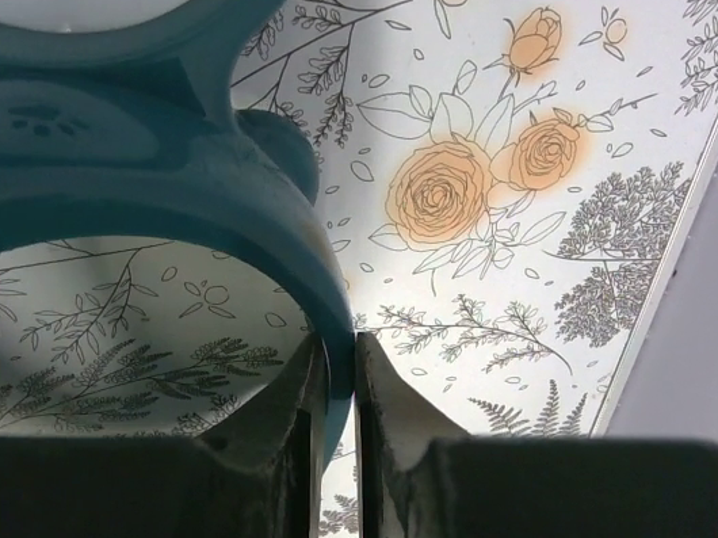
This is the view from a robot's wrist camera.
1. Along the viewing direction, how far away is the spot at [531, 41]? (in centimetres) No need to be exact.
about 17 centimetres
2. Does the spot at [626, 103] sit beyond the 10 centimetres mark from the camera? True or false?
true
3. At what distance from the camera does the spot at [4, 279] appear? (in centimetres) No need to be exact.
about 16 centimetres
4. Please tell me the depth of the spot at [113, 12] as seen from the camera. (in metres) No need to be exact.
about 0.13 metres
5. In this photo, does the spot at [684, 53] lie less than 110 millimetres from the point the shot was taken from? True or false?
false
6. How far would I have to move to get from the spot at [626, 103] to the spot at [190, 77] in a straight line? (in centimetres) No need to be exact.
about 15 centimetres
